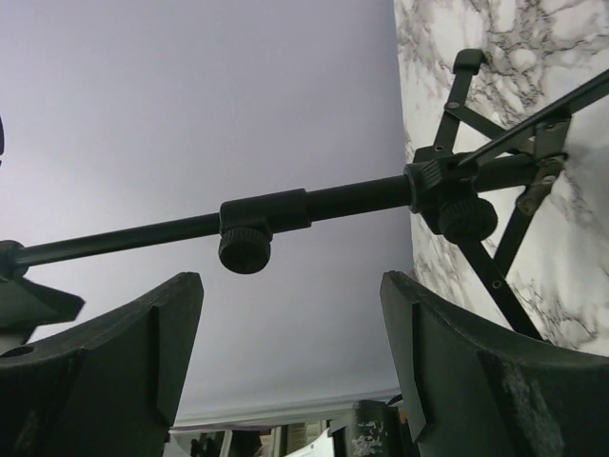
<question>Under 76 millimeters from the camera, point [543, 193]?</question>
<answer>No.</answer>
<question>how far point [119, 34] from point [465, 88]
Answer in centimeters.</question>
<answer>The direct distance between point [119, 34] and point [465, 88] works out to 49.7 centimeters.</answer>
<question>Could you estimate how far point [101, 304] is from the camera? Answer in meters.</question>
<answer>From the lens, point [101, 304] is about 0.704 meters away.</answer>
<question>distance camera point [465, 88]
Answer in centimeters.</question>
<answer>Point [465, 88] sits 21.0 centimeters from the camera.</answer>
